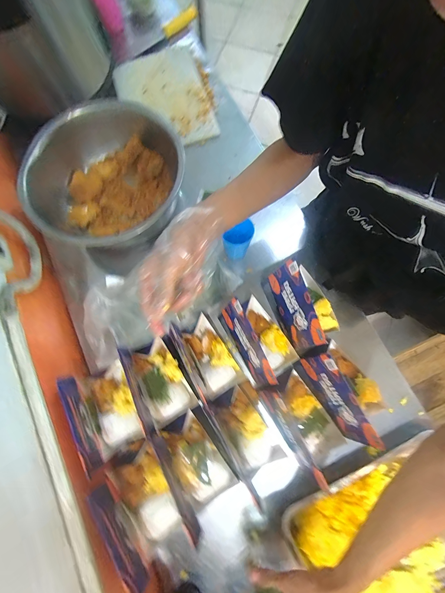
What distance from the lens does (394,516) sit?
1.100ft

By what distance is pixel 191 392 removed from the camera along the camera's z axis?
57.1 centimetres

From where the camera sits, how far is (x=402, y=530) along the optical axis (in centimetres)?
32.0

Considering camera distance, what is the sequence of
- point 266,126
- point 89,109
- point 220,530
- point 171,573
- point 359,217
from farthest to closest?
point 266,126, point 89,109, point 220,530, point 171,573, point 359,217

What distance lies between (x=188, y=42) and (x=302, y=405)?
1114mm

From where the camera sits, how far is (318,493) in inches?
19.75

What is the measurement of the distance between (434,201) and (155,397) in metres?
0.564

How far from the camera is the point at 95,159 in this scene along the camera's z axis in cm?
70.2

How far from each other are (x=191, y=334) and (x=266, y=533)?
0.458 metres

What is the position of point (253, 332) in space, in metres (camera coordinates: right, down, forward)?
(0.059, 0.070, 0.486)

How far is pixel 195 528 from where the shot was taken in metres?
0.416

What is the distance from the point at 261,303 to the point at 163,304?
37.7 cm

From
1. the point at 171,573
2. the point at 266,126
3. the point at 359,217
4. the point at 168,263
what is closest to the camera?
the point at 168,263

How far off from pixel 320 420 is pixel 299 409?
4.8 centimetres

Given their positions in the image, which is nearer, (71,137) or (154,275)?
(154,275)

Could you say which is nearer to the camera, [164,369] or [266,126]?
[164,369]

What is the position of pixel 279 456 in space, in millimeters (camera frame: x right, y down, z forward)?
(121, 338, 532)

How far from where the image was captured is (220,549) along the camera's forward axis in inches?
21.13

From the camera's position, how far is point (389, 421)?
0.569 m

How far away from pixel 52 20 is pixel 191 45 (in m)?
0.388

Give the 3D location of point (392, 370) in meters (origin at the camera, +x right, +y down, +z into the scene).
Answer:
(0.398, 0.173, 0.588)

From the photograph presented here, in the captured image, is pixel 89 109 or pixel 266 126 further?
pixel 266 126

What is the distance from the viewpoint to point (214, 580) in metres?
0.510
